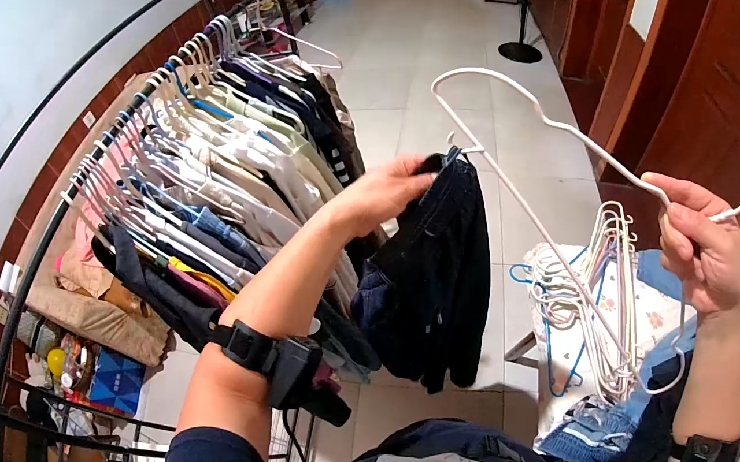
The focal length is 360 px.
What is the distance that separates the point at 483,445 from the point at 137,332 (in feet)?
6.273

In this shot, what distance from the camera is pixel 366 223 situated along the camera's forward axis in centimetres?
35.5

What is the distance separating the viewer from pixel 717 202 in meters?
0.178

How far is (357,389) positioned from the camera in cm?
144.6

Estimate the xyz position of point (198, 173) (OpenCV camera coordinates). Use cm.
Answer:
(-27.8, -9.7, 51.9)

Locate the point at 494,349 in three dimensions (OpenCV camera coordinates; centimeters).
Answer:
(52.0, 50.2, 137.6)

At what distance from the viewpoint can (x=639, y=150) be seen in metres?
1.589

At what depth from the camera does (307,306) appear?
34.2 centimetres

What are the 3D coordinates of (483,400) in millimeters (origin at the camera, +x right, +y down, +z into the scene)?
(451, 692, 1281)

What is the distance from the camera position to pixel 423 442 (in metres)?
0.365

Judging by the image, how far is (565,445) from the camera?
18.80 inches

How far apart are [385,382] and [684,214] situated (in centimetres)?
137.5

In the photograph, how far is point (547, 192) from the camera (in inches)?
73.42

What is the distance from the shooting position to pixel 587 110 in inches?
74.44

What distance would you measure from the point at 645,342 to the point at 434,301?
1.923ft
